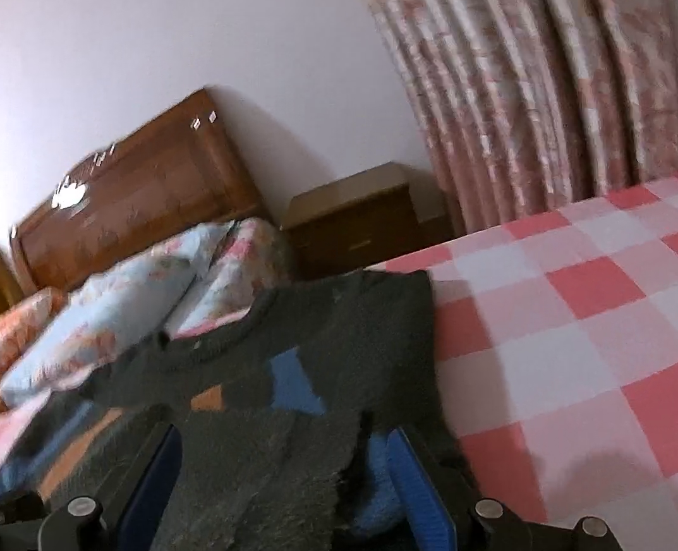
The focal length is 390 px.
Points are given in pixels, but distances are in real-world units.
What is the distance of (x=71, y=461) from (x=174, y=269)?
0.936 m

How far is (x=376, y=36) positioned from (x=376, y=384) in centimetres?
148.3

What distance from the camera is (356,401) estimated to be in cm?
17.2

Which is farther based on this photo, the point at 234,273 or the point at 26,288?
the point at 26,288

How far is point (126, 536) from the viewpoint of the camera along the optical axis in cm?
5.5

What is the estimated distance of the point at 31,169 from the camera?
4.918ft

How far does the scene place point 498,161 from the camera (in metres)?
0.762

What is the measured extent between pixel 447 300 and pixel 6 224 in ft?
7.968

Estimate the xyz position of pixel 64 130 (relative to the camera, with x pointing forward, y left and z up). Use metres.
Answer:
(1.433, 1.273, 0.758)

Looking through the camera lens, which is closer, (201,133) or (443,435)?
(443,435)

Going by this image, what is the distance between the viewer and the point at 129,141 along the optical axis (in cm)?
145.7

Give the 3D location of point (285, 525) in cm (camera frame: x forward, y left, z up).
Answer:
(11.6, 1.7, -8.8)

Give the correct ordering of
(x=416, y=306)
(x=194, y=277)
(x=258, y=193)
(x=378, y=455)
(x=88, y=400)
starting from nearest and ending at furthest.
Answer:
(x=378, y=455)
(x=416, y=306)
(x=88, y=400)
(x=194, y=277)
(x=258, y=193)

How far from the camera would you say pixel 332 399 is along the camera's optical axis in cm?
18.2

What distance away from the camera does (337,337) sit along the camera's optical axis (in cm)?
23.2

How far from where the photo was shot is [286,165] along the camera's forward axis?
1.582 meters

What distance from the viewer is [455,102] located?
88.4 cm

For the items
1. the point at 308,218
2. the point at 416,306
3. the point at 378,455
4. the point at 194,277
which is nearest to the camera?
the point at 378,455

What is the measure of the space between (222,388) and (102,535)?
7.29 inches

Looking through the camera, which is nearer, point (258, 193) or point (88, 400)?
point (88, 400)

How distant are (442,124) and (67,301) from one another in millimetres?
1458

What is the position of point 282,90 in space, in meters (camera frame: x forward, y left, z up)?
(1.420, 0.200, 0.746)

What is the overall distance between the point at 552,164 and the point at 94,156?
1.785m
